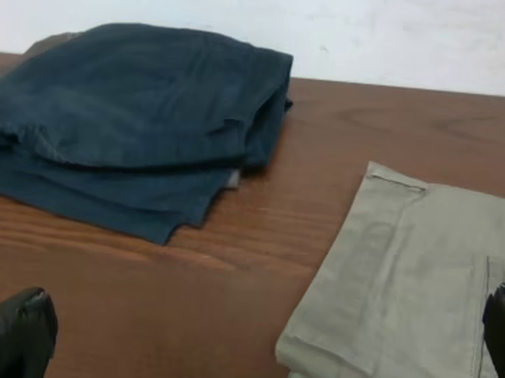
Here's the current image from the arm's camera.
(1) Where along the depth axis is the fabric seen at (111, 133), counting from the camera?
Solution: approx. 15.1 in
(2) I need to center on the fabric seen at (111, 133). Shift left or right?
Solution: left
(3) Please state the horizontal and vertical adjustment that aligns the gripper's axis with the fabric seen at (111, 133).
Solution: 5.3 in left; 3.3 in down
